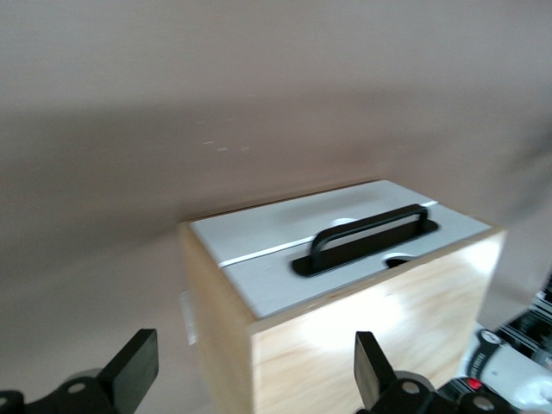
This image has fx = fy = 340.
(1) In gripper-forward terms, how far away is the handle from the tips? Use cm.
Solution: 17.1 cm
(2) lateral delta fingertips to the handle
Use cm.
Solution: right 8.0 cm
